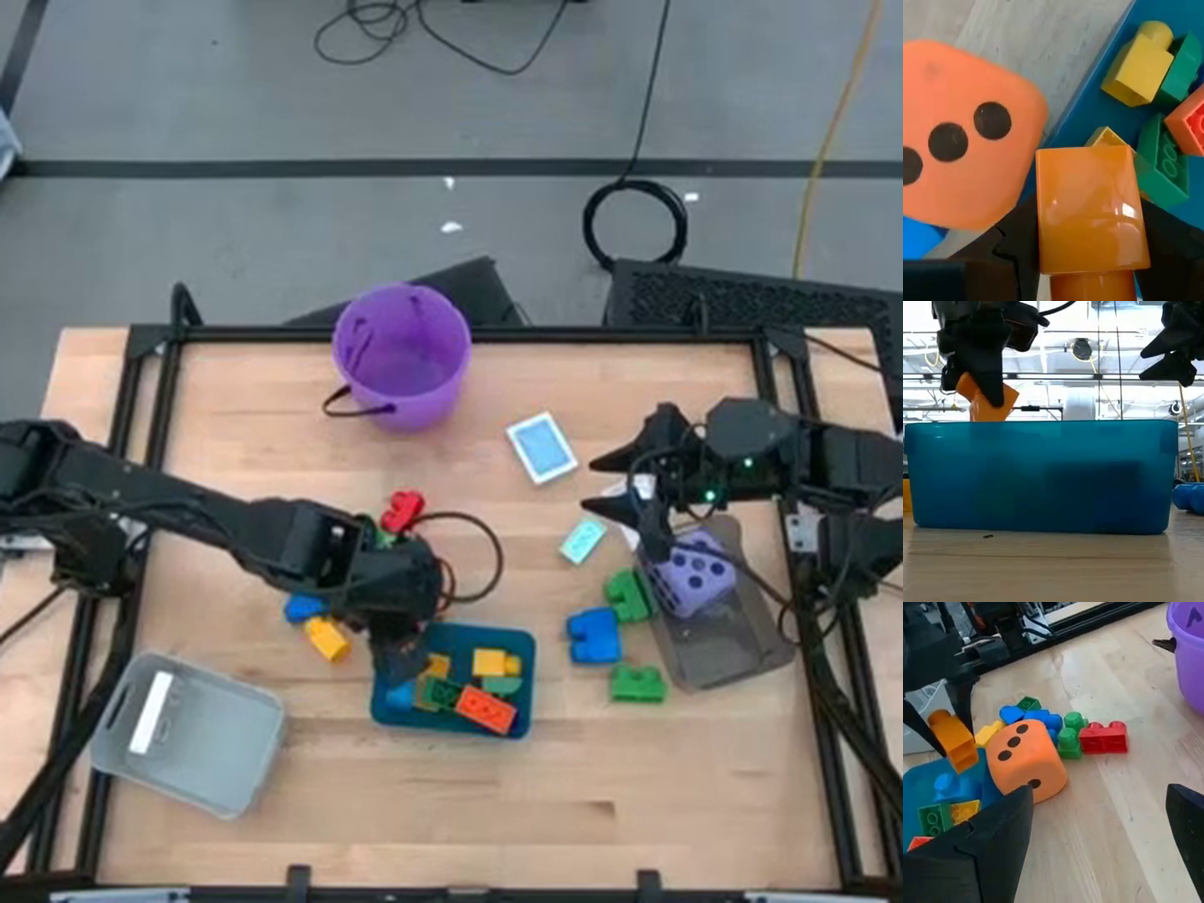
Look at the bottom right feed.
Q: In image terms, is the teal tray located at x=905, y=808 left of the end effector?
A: Yes
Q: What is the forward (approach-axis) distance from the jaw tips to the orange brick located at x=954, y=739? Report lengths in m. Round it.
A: About 0.19m, forward only.
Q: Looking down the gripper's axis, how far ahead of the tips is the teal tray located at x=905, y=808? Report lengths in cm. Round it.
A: 21cm.
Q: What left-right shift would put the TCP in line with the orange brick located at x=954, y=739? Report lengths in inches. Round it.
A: 5in left.
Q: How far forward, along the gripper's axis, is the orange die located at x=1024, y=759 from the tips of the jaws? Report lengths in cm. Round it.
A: 20cm.
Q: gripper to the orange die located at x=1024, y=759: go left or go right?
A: Hmm, left.
